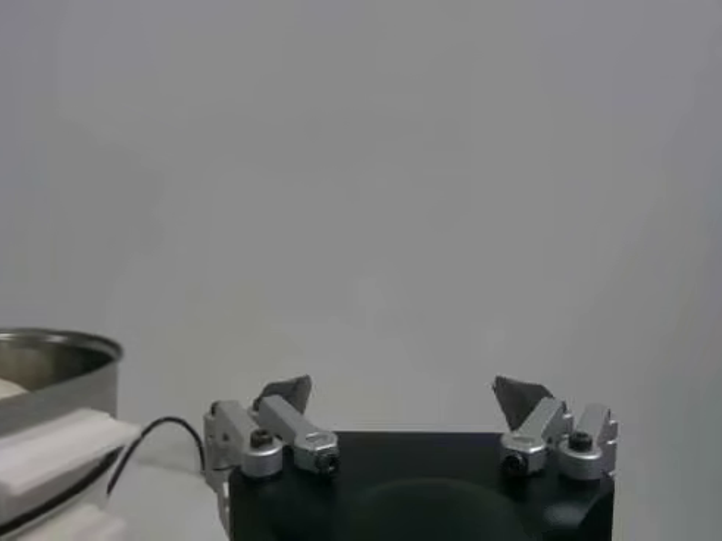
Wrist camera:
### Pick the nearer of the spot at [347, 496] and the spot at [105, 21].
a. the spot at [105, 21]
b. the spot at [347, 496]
b

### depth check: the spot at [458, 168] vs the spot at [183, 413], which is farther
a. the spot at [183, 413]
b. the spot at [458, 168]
a

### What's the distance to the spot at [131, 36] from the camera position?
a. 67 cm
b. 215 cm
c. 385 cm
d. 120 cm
a

